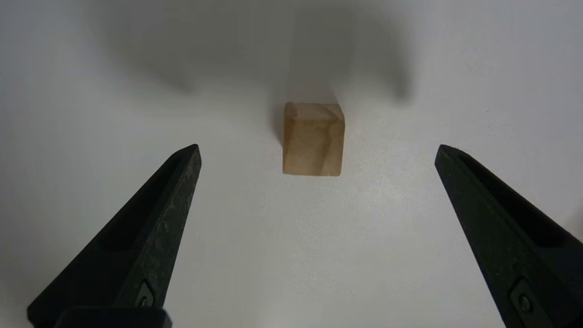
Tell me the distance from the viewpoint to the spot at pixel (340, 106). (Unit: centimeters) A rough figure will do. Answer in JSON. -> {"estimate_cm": 15}
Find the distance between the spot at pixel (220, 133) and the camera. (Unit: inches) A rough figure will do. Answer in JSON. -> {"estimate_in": 6}
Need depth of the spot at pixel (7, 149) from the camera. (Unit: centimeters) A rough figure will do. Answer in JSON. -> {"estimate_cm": 17}
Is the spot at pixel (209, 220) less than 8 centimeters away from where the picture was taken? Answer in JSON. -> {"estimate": false}
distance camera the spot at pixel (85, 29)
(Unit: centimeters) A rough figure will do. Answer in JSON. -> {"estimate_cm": 14}
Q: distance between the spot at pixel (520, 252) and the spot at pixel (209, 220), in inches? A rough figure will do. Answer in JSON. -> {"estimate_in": 6}
